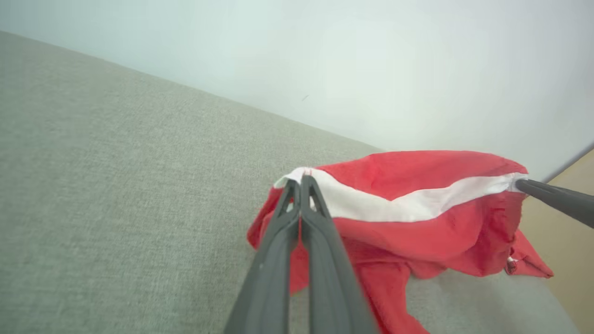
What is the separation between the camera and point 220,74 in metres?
0.493

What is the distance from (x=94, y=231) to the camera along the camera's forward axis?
14.5 cm

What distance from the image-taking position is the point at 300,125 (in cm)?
39.9

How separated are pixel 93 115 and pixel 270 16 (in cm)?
37.0

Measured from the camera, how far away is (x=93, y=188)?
0.536 ft

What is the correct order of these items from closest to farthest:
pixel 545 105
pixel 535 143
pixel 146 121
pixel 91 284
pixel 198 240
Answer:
pixel 91 284 → pixel 198 240 → pixel 146 121 → pixel 545 105 → pixel 535 143

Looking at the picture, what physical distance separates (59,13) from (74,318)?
546 millimetres

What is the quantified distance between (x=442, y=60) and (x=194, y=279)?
682 mm

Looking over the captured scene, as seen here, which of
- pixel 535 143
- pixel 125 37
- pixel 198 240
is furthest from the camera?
pixel 535 143

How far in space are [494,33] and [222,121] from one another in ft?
2.196

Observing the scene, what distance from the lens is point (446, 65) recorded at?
1.808ft

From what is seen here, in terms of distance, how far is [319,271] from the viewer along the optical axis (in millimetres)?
65

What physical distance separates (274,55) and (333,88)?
0.536 ft

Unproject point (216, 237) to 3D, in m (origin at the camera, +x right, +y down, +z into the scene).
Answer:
(-0.064, 0.048, 0.179)

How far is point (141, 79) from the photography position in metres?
0.296

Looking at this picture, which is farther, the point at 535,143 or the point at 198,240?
the point at 535,143

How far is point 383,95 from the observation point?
1.919 feet

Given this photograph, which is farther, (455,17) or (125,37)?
(455,17)

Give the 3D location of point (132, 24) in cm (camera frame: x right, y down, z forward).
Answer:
(-31.0, -28.8, 40.4)

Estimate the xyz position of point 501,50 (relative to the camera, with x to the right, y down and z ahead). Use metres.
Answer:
(0.519, -0.322, 0.541)

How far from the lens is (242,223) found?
0.648 feet

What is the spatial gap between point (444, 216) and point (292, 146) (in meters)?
0.205
